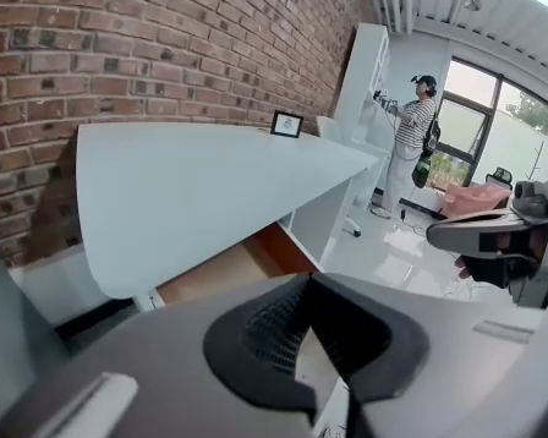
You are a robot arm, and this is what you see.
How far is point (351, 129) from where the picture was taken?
147.8cm

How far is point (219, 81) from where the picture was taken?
63.1cm

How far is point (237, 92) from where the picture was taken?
72.8cm

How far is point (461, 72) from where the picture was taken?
138.2cm

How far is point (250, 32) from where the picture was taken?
56.8cm

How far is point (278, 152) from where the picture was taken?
58.4cm

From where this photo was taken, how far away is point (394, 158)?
173.2cm

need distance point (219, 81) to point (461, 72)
361.5cm

